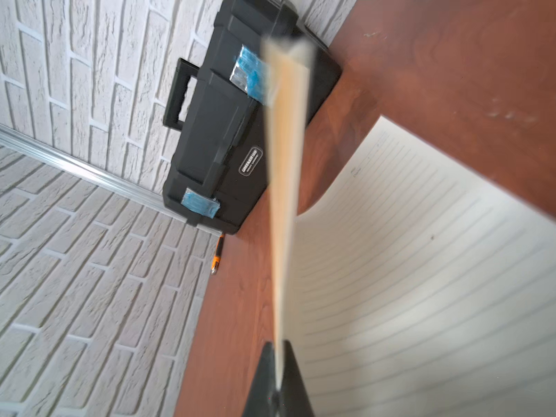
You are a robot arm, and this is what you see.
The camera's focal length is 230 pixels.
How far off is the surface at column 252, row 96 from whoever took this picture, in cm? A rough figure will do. 36 cm
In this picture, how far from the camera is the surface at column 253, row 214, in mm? 513 mm
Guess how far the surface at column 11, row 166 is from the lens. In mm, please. 603 mm
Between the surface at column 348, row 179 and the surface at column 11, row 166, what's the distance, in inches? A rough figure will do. 33 in
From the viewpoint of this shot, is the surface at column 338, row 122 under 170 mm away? nope
